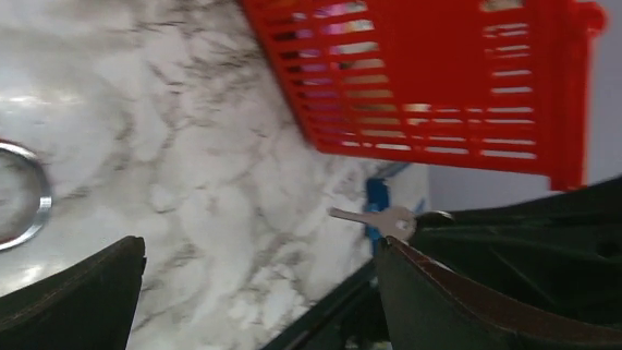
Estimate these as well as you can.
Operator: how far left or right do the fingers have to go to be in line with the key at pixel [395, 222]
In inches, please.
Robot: 2.7 inches to the right, more or less.
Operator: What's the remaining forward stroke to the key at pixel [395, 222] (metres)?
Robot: 0.046 metres ahead.
